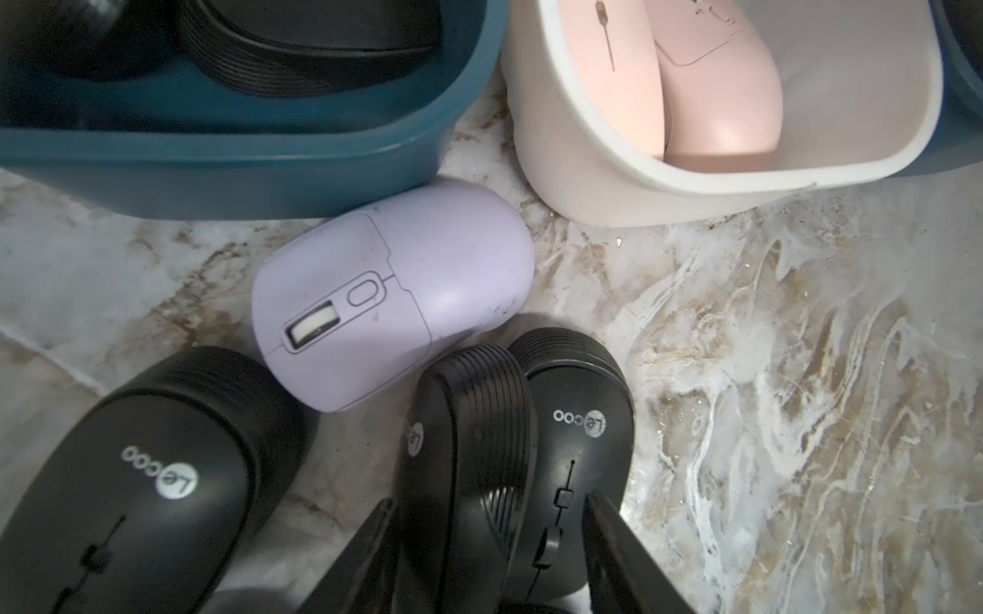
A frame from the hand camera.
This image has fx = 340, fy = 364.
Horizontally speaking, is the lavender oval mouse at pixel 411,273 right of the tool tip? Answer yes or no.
No

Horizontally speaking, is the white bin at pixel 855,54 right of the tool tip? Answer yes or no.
Yes

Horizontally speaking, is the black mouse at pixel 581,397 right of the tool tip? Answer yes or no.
Yes

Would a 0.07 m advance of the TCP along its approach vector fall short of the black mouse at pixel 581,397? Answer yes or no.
No

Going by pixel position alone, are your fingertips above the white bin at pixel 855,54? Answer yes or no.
No.

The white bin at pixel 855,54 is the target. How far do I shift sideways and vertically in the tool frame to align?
It's 16.0 cm right and 11.7 cm up in the gripper's frame.

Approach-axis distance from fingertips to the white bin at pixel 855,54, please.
It's 12.0 cm.

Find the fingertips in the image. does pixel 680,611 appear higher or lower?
Pixel 680,611 is lower in the image.

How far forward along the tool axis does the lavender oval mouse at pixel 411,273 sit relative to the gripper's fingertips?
It's 4.3 cm.

